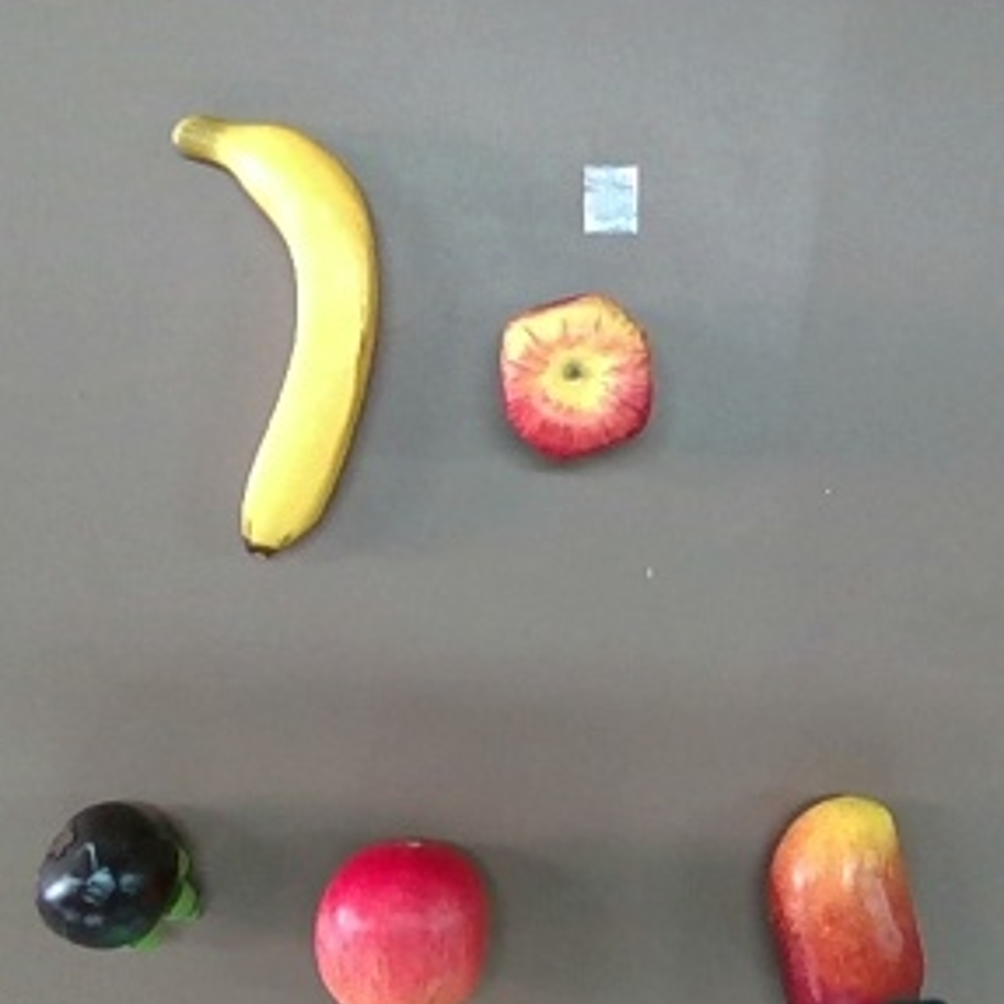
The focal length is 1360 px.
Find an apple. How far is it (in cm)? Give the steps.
Location: (575, 355)
Edges: (500, 395), (649, 357)
Size in the image = sqrt((649 - 500)^2 + (395 - 357)^2) = 154 px
Real size: about 6.3 cm
Distance from the camera = focal length * real size / size in the image = 1360 * 6.3 / 154 = 55.6 cm
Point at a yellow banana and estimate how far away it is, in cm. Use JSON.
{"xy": [295, 180], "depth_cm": 57.3}
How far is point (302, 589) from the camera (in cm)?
62.1
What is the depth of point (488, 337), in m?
0.610
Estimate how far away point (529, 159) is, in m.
0.600
